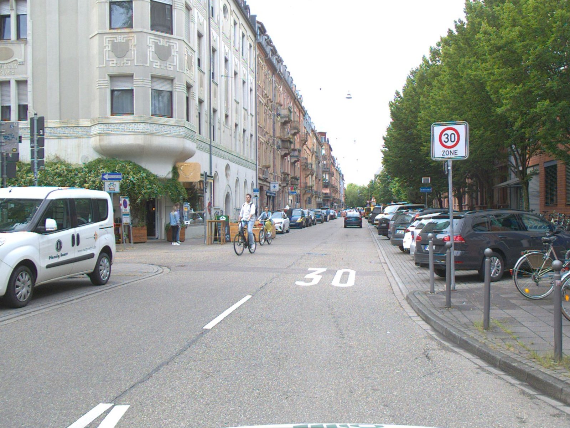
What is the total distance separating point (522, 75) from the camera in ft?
64.1

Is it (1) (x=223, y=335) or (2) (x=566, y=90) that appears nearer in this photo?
(1) (x=223, y=335)

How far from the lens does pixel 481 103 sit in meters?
27.2

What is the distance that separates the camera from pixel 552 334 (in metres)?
6.41

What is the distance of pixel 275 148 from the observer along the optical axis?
59823mm

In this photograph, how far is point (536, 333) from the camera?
6642 millimetres

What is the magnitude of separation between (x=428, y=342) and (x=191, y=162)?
81.8 ft

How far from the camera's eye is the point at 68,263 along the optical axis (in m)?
10.3

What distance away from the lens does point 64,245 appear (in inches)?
399

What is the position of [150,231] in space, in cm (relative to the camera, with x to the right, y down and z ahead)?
(-700, 86, 3030)

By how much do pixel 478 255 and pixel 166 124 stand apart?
17953mm

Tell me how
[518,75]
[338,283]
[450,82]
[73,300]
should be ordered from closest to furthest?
[73,300] < [338,283] < [518,75] < [450,82]

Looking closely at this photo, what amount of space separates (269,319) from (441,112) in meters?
22.0

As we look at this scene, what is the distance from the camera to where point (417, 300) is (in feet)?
30.8

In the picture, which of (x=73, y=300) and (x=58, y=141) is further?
(x=58, y=141)

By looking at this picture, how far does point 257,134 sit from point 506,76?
32.3 meters

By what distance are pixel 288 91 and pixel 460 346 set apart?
66.9m

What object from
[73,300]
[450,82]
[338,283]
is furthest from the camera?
[450,82]

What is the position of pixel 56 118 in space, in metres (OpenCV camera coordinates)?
(-10.58, -4.19, 27.02)

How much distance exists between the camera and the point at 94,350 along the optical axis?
6.50 metres

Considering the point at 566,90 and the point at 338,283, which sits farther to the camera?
the point at 566,90

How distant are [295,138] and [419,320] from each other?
7214cm

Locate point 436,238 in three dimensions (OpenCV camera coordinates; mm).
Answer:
(3311, 506, 12431)
